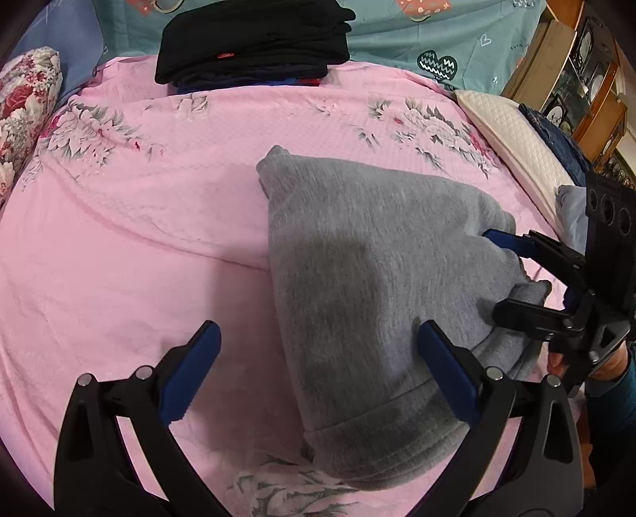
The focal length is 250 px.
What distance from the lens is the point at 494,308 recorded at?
0.385 feet

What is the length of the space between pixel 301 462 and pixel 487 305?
0.151 metres

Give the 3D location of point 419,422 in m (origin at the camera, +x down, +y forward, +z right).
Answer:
(0.081, 0.090, 0.048)

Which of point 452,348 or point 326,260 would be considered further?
point 326,260

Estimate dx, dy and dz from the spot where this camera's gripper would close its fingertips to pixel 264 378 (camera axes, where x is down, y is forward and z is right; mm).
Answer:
(44, 9, -34)

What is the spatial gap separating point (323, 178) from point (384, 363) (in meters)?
0.116

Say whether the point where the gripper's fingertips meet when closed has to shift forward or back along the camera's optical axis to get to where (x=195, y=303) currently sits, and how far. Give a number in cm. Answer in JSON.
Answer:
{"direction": "forward", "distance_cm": 2.4}

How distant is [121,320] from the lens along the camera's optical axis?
13.1cm

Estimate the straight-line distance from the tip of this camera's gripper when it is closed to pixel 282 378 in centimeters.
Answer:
5.1

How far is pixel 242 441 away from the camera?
11.2 cm

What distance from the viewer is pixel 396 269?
125 mm

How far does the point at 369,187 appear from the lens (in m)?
0.153

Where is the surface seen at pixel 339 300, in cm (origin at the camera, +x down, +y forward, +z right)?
(2.2, 11.7, 1.0)

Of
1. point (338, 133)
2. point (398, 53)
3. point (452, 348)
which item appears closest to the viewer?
point (452, 348)

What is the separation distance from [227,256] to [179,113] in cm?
22.4

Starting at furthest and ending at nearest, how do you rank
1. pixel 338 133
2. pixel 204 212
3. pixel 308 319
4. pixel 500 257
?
pixel 338 133, pixel 204 212, pixel 500 257, pixel 308 319

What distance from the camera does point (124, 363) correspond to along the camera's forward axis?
117 millimetres

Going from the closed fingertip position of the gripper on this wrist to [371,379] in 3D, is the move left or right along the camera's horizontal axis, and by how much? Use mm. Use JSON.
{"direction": "right", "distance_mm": 24}

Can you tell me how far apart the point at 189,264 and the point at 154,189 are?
0.094 m

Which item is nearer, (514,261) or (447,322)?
(447,322)

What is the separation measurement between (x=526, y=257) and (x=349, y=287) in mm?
174

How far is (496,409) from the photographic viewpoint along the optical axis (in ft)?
0.154

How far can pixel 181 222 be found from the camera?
18.1 cm

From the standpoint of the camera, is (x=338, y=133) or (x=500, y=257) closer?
(x=500, y=257)

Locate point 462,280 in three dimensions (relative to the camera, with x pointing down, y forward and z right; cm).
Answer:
(1.6, 13.0, 8.7)

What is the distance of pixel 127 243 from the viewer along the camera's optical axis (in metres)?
0.160

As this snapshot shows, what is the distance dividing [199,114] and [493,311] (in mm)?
357
